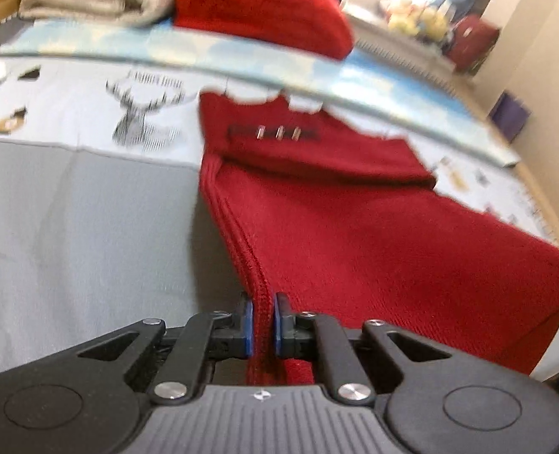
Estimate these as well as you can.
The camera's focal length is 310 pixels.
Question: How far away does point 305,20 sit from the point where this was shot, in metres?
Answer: Somewhere near 0.797 metres.

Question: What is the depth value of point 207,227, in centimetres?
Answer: It's roughly 38.4 centimetres from the lens.

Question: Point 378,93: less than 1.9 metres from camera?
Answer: yes

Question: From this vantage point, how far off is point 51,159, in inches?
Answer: Estimated at 14.3 inches.

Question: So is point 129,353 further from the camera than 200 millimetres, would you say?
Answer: no

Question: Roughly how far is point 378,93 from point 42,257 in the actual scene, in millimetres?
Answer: It's about 968 millimetres.

